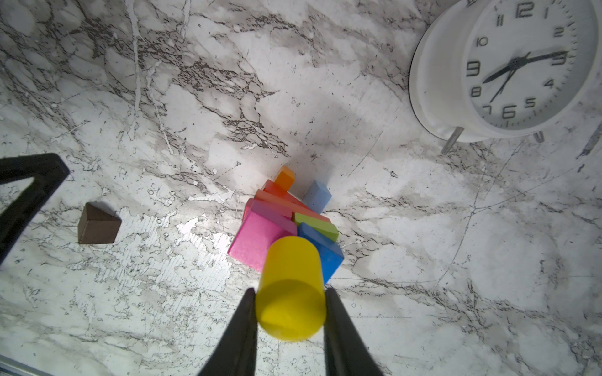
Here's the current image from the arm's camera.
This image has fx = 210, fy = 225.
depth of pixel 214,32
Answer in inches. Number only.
7.4

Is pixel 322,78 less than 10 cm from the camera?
no

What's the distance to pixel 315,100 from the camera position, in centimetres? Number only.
20.1

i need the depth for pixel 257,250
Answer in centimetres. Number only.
12.0

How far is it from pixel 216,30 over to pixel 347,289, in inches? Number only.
11.2

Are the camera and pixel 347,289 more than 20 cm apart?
yes

